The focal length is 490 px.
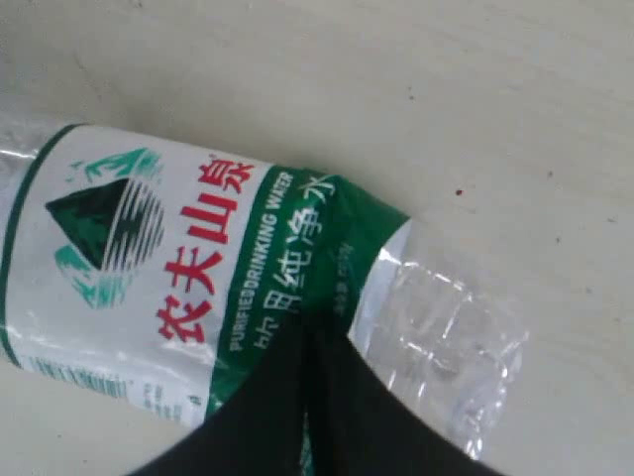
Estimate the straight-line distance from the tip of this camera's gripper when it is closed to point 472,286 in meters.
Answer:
0.044

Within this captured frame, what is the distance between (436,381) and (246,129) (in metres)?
0.089

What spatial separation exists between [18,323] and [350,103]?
100 millimetres

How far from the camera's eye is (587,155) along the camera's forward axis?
10.7cm

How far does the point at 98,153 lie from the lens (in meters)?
0.128

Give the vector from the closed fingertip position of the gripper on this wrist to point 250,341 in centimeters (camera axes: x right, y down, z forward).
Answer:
(-1.5, -0.3, -0.6)

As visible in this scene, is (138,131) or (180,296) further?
(138,131)

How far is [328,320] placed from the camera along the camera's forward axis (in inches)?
4.36

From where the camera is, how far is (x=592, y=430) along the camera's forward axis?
5.26 inches

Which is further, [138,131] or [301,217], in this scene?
[138,131]

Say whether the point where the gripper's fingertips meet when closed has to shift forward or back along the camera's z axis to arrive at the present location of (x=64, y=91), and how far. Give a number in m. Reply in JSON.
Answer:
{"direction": "forward", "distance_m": 0.019}

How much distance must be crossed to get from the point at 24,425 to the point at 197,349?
14.8cm

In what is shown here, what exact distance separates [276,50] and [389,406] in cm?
8.3

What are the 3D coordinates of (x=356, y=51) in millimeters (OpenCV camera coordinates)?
(9, -38, 113)

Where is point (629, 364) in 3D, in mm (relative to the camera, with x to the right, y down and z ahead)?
(78, 37, 123)

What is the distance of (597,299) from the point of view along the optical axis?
0.119 metres

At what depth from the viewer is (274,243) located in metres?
0.114

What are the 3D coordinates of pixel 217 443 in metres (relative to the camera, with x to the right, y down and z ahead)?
(-0.013, 0.030, 0.066)

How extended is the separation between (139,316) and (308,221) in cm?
4.8

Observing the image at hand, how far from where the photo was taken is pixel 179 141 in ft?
0.443

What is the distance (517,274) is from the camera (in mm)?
122

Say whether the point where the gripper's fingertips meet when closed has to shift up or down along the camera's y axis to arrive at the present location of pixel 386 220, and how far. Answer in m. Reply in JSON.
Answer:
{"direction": "up", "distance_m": 0.031}

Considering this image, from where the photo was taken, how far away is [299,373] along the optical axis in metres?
0.088

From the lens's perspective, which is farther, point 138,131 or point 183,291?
point 138,131
